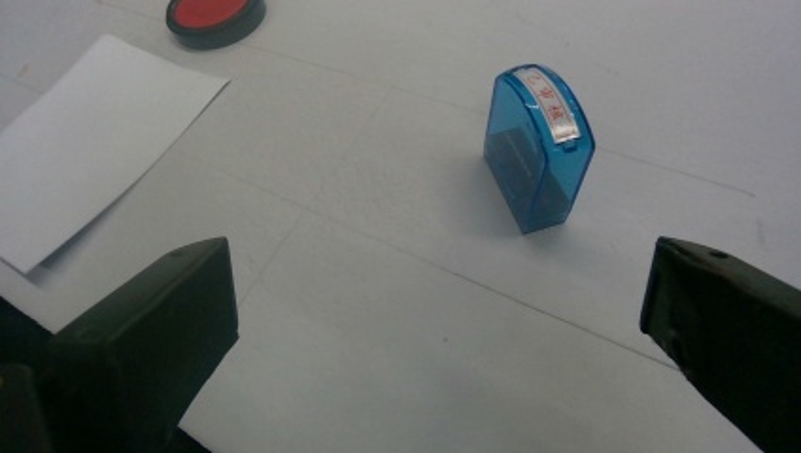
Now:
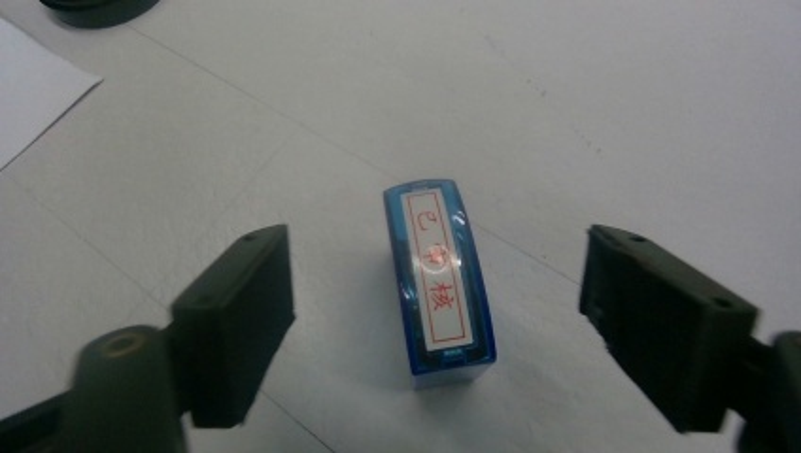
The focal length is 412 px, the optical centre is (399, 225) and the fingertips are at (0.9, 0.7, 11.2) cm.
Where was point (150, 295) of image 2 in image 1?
[307, 209]
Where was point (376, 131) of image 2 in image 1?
[451, 83]
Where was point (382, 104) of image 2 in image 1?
[450, 66]
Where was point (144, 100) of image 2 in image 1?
[267, 89]
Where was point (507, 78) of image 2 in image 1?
[538, 38]
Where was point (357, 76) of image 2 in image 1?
[427, 51]
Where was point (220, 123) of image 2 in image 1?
[330, 95]
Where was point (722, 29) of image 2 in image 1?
out of view
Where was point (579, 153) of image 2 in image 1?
[603, 77]
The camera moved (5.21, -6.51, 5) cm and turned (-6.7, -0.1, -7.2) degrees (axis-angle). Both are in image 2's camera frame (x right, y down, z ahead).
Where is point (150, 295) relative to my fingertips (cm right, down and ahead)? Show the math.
Match in image 1: (307, 209)
Lens distortion: small
Without the rotation = (307, 209) rotated by (6.7, 0.1, 7.2) degrees = (312, 149)
Disparity in x = 312 - 150 = 162 px
Pixels from centre = 312 - 399 = -87 px
Depth = (focal length × move right - pixels from centre × move ahead) / disparity = (412 × 5.21 - (-87) × 5) / 162 = (2146.52 - (-435)) / 162 = 2581.52 / 162 = 15.9 cm
Right of the camera = (x - centre x) × depth / focal length = (150 - 399) × 15.9 / 412 = -9.6 cm
Down from the camera = (y - centre y) × depth / focal length = (295 - 225) × 15.9 / 412 = 2.7 cm
From the fingertips = (right, down, depth) - fingertips = (-9.6, 2.7, 15.9) - (0.9, 0.7, 11.2) = (-10.5, 2.0, 4.7) cm
If I closed now, would that point be between the fingertips? no
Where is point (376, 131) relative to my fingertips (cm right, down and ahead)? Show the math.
Match in image 1: (451, 83)
Lens distortion: small
Without the rotation = (451, 83) rotated by (6.7, 0.1, 7.2) degrees = (476, 35)
Disparity in x = 476 - 376 = 100 px
Pixels from centre = 476 - 399 = 77 px
Depth = (focal length × move right - pixels from centre × move ahead) / disparity = (412 × 5.21 - 77 × 5) / 100 = (2146.52 - 385) / 100 = 1761.52 / 100 = 17.6 cm
Right of the camera = (x - centre x) × depth / focal length = (376 - 399) × 17.6 / 412 = -1.0 cm
Down from the camera = (y - centre y) × depth / focal length = (131 - 225) × 17.6 / 412 = -4.0 cm
From the fingertips = (right, down, depth) - fingertips = (-1.0, -4.0, 17.6) - (0.9, 0.7, 11.2) = (-1.9, -4.7, 6.4) cm
If I closed now, would that point be between the fingertips? no
